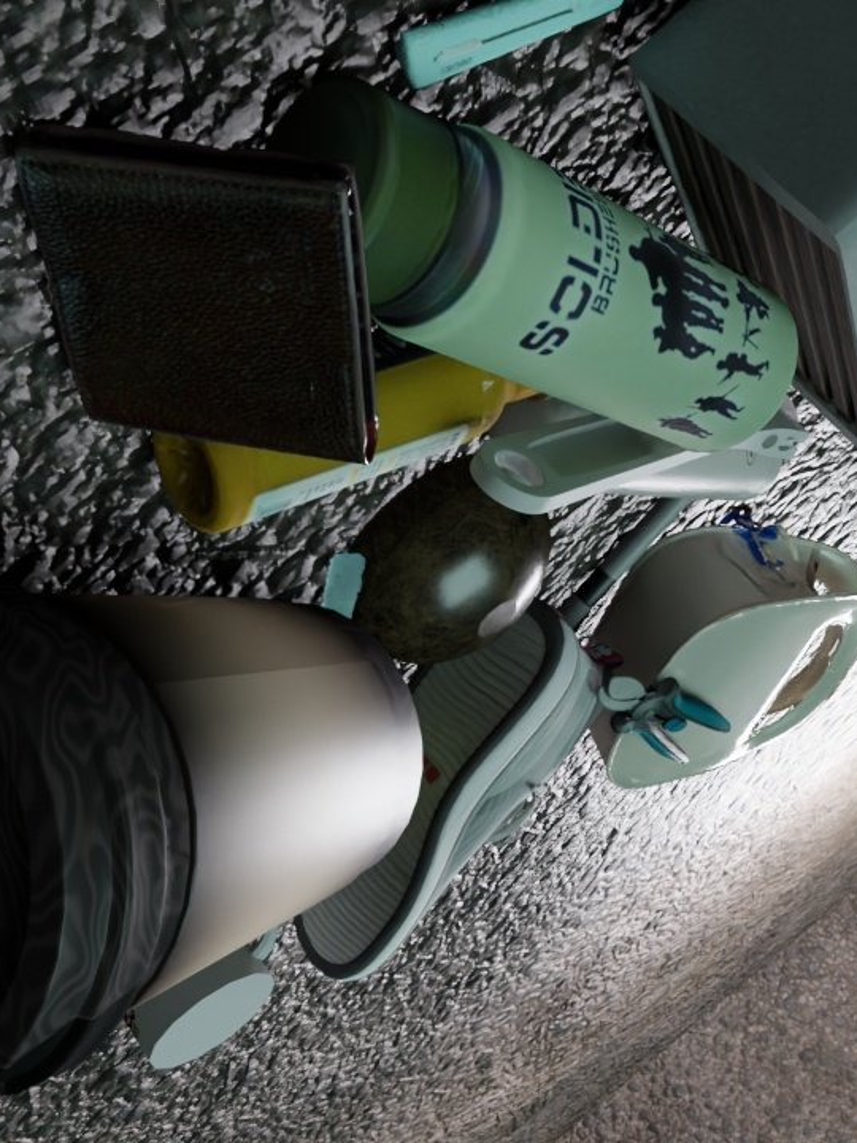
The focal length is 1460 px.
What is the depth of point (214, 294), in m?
0.44
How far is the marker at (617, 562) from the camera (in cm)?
88.1
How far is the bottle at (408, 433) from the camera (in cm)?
57.6
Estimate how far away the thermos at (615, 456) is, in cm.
75.0
